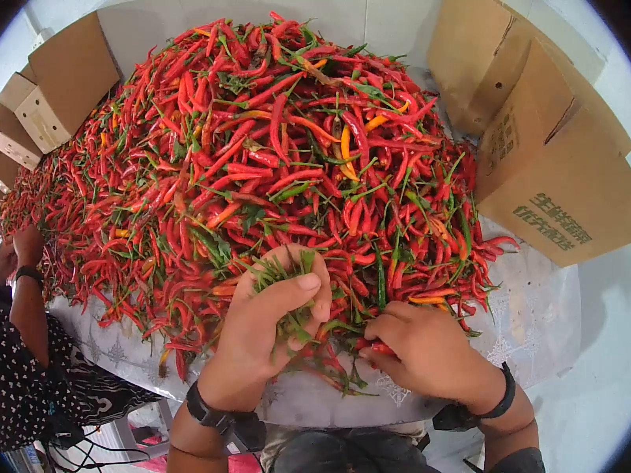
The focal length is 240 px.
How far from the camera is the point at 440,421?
0.627 feet

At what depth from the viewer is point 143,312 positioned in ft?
0.931

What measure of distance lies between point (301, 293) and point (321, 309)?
2.2cm

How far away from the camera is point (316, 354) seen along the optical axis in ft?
0.849

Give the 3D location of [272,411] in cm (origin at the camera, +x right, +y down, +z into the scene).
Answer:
(-5.2, 21.9, 24.2)

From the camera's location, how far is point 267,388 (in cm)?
25.2

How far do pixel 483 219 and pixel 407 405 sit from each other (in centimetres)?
29.6

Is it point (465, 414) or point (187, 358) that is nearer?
point (465, 414)

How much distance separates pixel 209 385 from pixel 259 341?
8.2 cm

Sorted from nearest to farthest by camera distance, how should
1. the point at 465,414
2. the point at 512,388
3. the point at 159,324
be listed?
1. the point at 512,388
2. the point at 465,414
3. the point at 159,324

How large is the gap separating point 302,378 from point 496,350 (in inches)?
11.18

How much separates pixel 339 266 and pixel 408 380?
13.3 centimetres

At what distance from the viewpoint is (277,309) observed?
0.145m

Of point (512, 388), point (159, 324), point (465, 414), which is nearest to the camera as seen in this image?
point (512, 388)

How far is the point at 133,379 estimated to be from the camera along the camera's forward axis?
0.806ft

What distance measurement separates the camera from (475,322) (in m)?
0.268

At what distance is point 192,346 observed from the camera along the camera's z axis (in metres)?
0.264

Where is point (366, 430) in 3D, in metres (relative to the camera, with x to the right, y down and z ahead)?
(0.094, 0.346, 0.325)

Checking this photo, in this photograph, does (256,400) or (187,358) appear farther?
(187,358)

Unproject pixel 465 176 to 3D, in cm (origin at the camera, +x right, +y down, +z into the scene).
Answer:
(24.4, -9.9, 33.0)

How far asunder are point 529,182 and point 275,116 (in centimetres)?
31.4

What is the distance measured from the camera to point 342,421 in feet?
0.770

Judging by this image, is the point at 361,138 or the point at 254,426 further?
the point at 361,138
